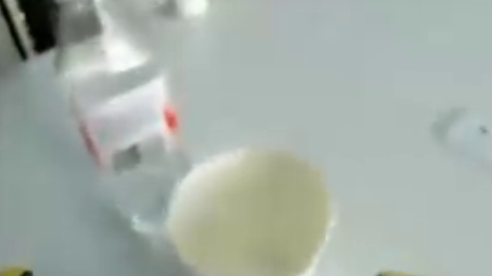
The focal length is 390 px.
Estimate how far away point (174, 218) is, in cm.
15.4
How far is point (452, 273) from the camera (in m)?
0.175
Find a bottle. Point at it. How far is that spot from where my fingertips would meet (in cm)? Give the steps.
Where the fingertips would meet: at (229, 265), depth ~ 12.8 cm
Bottle: at (112, 77), depth ~ 17.6 cm
Ahead = object depth - fingertip depth = 17.6 - 12.8 = 4.8 cm
Right of the fingertips ~ -5.0 cm
Down from the fingertips ~ -6.9 cm
Total distance = sqrt(ahead**2 + right**2 + down**2) = sqrt(4.8**2 + (-5.0)**2 + (-6.9)**2) = 9.8 cm
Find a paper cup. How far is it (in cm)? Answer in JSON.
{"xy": [249, 220], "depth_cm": 15.3}
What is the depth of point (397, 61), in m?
0.364
